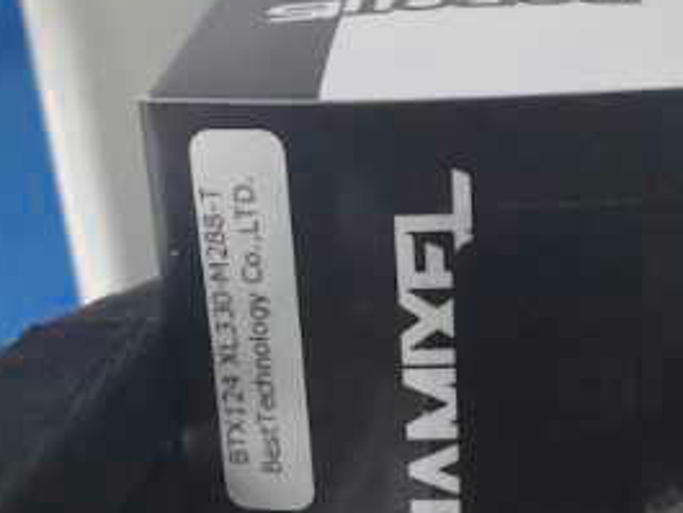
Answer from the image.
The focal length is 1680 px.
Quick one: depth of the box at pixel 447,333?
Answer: The distance between the lens and the box at pixel 447,333 is 12.9cm.
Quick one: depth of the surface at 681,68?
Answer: The distance between the lens and the surface at 681,68 is 12.1cm.
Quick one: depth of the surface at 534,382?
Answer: The distance between the lens and the surface at 534,382 is 13.0cm.
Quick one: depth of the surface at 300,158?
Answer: The distance between the lens and the surface at 300,158 is 12.3cm.
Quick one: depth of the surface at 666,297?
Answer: The distance between the lens and the surface at 666,297 is 12.6cm.
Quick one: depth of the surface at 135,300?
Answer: The distance between the lens and the surface at 135,300 is 14.1cm.
